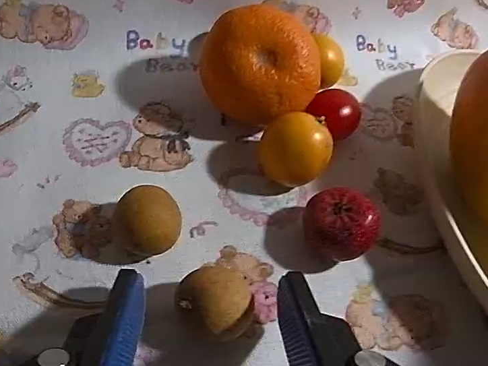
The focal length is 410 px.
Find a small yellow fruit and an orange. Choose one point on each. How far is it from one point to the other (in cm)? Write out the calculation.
Small yellow fruit: pixel (296, 142), depth ≈ 14.8 cm
Orange: pixel (259, 66), depth ≈ 15.2 cm
Offset in the image plane ≈ 3.2 cm
Depth offset = 15.2 − 14.8 = 0.4 cm
Straight-line distance = √(offset in the image plane² + depth offset²) = √(3.2² + 0.4²) = 3.2 cm
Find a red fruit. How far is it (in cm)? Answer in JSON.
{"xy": [341, 222], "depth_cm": 13.6}
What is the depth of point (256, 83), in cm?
15.3
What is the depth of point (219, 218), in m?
0.15
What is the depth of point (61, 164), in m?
0.16
